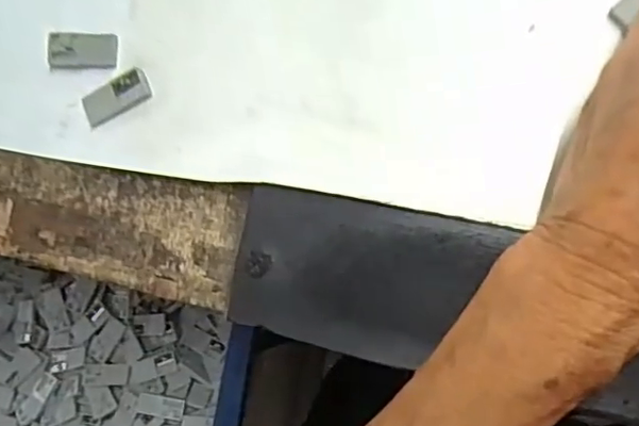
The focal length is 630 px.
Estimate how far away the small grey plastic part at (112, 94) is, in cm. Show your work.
Edges: (85, 113), (147, 78)
Actual span ≈ 2.9 cm
Span in the image = √((147 − 85)² + (113 − 78)²) = 71 px
Distance from the camera = focal length × actual span ÷ span in the image = 630 × 2.9 ÷ 71 = 25.7 cm
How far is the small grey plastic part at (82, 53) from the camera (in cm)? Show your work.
Edges: (46, 49), (118, 49)
Actual span ≈ 2.9 cm
Span in the image = 118 − 46 = 72 px
Distance from the camera = focal length × actual span ÷ span in the image = 630 × 2.9 ÷ 72 = 25.4 cm
